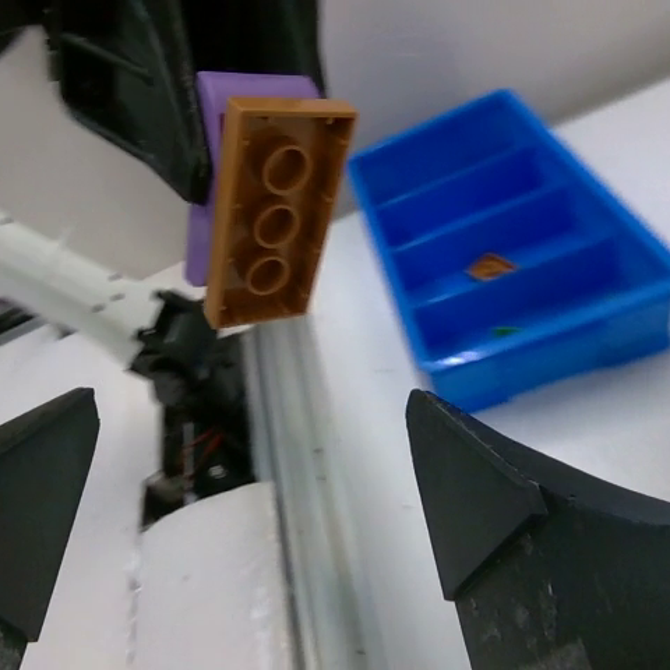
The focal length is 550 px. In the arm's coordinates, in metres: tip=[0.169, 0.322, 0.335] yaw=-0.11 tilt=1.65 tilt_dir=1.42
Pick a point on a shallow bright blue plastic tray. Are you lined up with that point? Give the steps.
Shallow bright blue plastic tray: at (553, 356)
Spot straight below the gripper: below the picture
Error right in the picture ≈ 0.123 m
Error up in the picture ≈ 0.189 m
Picture right, in the arm's axes = (cos(yaw), sin(yaw)) = (cos(-0.11), sin(-0.11)) = (0.994, -0.110)
Picture up, in the arm's axes = (-sin(yaw), cos(yaw)) = (0.110, 0.994)
Move = error right × picture right + error up × picture up = 0.123 × (0.994, -0.110) + 0.189 × (0.110, 0.994) = (0.143, 0.174) m
New position = tip + move = (0.169, 0.322) + (0.143, 0.174) = (0.312, 0.496) m
Length of the move = √(0.143² + 0.174²) = 0.225 m
Lined up (within 0.02 m)? 0.225 ≥ 0.02, so no
